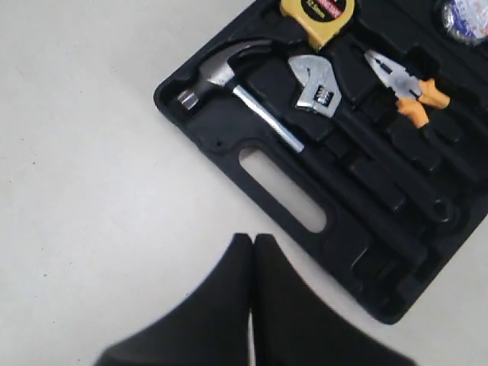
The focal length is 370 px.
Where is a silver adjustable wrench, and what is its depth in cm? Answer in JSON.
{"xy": [316, 84], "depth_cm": 33.5}
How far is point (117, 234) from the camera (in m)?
0.322
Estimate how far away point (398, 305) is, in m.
0.308
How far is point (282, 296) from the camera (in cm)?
7.9
